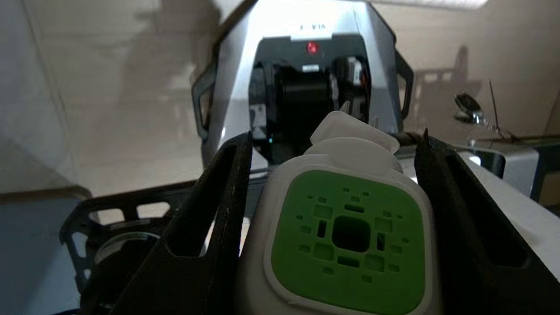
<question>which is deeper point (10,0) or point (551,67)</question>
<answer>point (551,67)</answer>
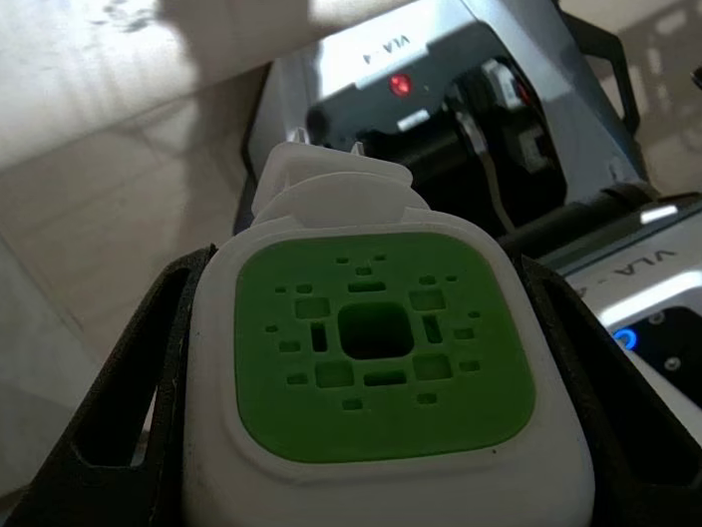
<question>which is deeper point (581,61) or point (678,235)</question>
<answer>point (581,61)</answer>
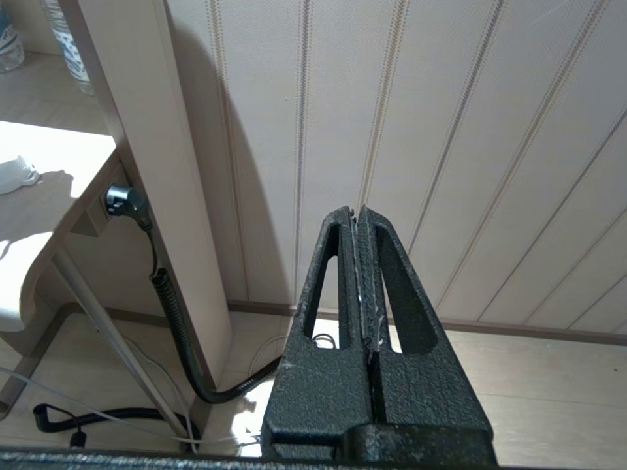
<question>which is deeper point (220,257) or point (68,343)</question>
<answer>point (68,343)</answer>
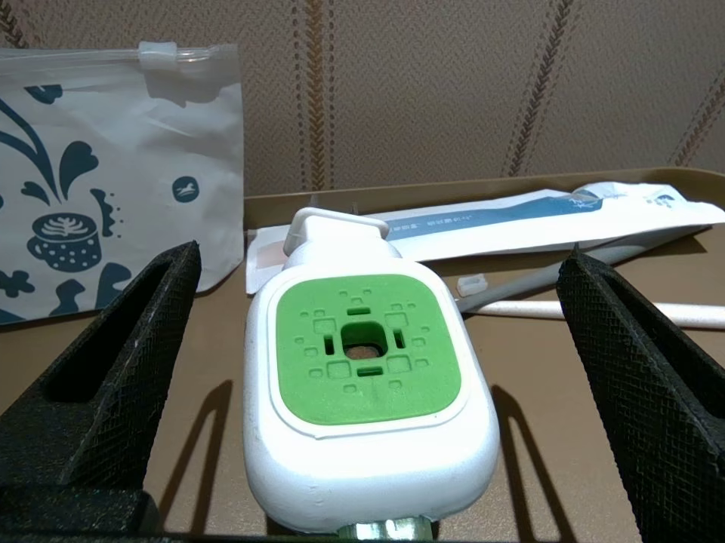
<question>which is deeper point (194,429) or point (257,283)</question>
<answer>point (257,283)</answer>
